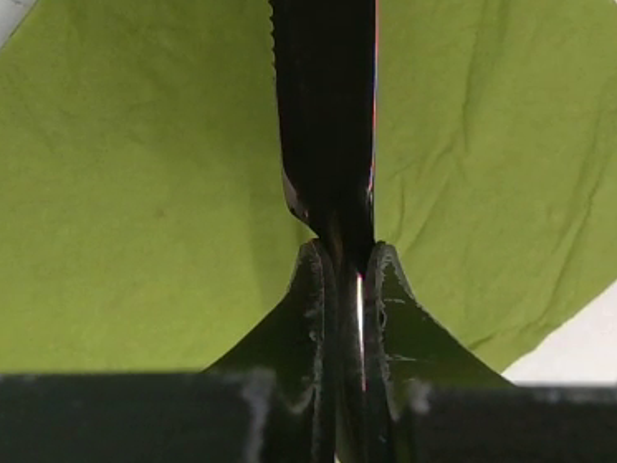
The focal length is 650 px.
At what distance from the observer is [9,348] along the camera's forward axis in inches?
8.08

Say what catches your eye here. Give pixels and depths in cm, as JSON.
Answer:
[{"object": "slim dark serrated knife", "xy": [323, 27], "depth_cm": 12.0}]

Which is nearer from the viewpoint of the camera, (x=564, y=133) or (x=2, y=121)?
(x=2, y=121)

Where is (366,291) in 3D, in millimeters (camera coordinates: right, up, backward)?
(10, -10, -113)

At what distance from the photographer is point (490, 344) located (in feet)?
0.76

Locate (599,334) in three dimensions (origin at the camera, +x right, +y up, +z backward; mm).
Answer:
(112, -40, -243)

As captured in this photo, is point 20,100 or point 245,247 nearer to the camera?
point 20,100

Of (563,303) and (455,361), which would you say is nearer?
(455,361)

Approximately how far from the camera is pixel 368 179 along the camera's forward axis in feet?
0.45

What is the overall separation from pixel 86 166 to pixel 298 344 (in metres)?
0.10

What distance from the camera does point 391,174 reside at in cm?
18.4

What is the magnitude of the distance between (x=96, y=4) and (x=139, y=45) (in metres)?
0.01

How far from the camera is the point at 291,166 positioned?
135 millimetres

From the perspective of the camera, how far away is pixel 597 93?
0.18 m

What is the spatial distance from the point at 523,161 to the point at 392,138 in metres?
0.04

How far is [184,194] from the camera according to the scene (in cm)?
18.0

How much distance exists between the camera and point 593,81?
0.571ft

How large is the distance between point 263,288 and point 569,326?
0.12m
